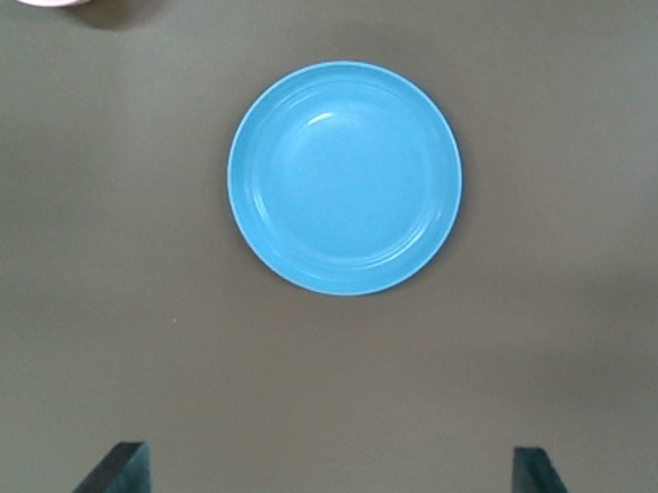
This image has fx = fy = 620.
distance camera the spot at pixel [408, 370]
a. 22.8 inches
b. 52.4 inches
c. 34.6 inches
a

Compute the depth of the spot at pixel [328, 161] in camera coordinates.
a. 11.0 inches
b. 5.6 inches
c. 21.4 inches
c

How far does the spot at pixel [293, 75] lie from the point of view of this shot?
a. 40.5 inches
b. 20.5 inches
b

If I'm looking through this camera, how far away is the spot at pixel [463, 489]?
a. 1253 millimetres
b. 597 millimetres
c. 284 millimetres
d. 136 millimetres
b

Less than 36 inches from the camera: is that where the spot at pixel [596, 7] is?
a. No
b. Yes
b

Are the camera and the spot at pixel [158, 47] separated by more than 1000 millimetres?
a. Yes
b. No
b

